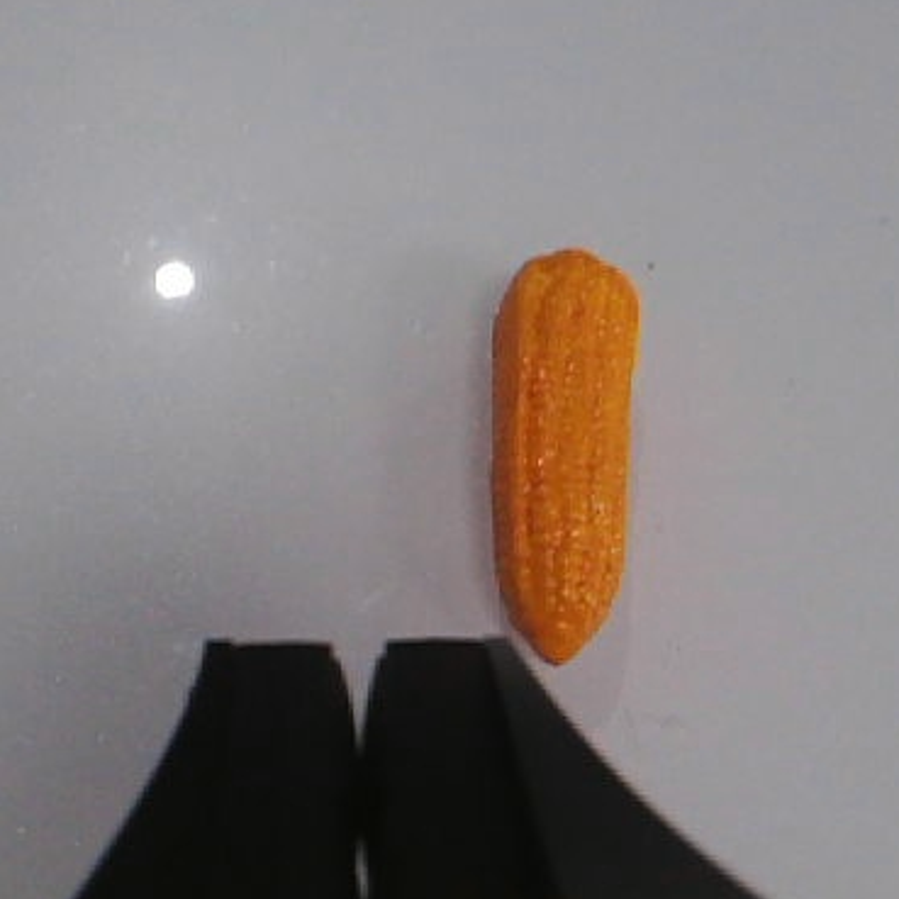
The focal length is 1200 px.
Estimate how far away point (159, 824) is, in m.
0.084
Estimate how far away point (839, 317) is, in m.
0.435
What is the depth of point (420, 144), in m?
0.461
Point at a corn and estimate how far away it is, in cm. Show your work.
Location: (568, 325)
Edges: (565, 252), (565, 661)
Apparent size = 661 - 252 = 409 px
Real size ≈ 13.2 cm
Distance = focal length × real size / apparent size = 1200 × 13.2 / 409 = 38.7 cm
